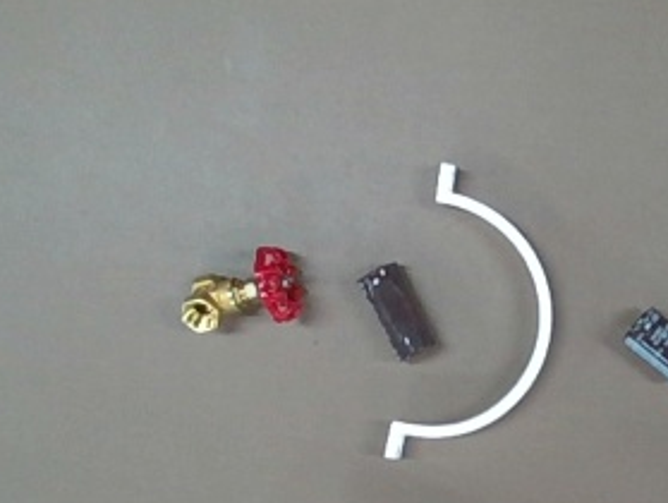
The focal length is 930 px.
How much distance separates the camera from pixel (542,269) (centimetres)? Roughly is fine. Tell me briefly.

About 60 cm from the camera.

the depth at the small brown block at (396,314) (centimetres)? Roughly is fine. Tell me briefly.

Close to 61 cm.

Is pixel (420,80) nearer than 100 cm to the camera or not? Return a boolean.

true

